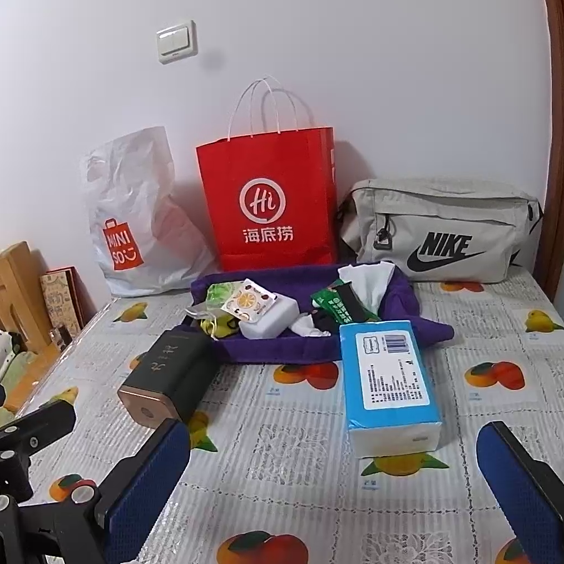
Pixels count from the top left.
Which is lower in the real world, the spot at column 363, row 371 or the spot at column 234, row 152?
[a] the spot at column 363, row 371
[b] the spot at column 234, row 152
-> a
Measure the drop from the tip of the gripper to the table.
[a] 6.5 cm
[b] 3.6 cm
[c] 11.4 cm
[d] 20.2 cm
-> d
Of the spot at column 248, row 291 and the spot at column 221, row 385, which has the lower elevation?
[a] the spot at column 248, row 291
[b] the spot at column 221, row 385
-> b
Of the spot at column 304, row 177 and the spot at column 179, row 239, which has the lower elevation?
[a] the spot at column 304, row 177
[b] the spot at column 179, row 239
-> b
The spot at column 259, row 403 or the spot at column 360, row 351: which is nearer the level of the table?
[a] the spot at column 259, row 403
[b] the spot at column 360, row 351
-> a
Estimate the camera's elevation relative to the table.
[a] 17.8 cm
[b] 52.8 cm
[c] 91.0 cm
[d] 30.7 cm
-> d
